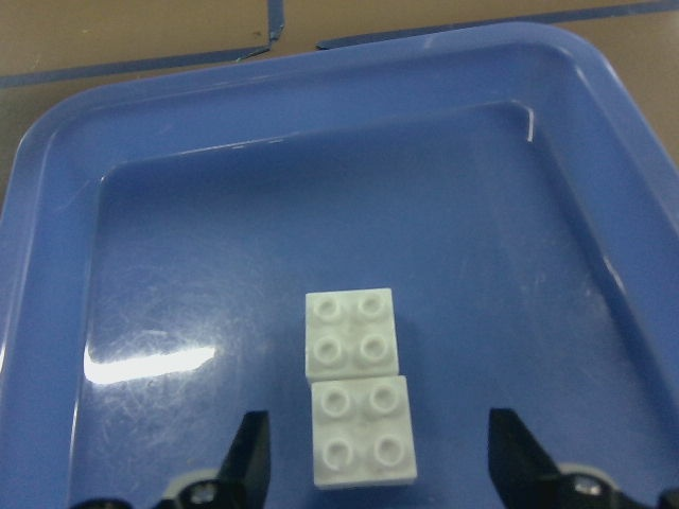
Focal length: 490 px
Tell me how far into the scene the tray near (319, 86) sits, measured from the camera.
23.6cm from the camera.
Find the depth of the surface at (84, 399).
The camera is 18.9cm from the surface at (84, 399).
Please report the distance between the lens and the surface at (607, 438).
Looks like 17.2cm.
